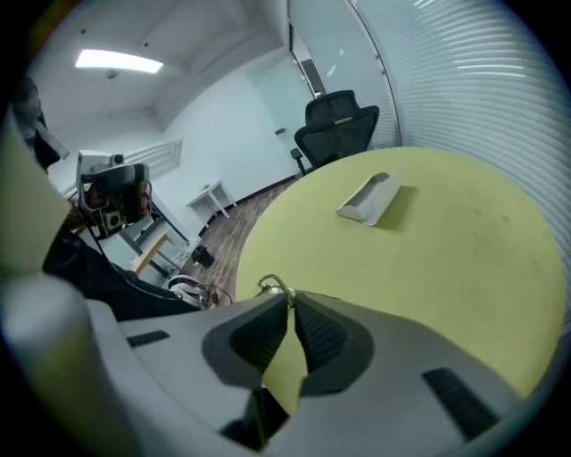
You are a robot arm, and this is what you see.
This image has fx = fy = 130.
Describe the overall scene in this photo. A wide, tilted view shows a gripper with dark fingers over a rounded yellowish-green table, with a pale, open holder-like object resting on it. Behind the table are a black office chair, glass panels with blinds, white walls and a wood-look floor. On the left, there is dark equipment with cables, and a bright rectangular light shines from the ceiling.
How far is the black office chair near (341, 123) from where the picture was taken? 1.9 feet
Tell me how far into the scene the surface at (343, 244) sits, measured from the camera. 0.7 feet
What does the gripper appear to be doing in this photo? The gripper seems to be holding a small, curved metallic item above the table.
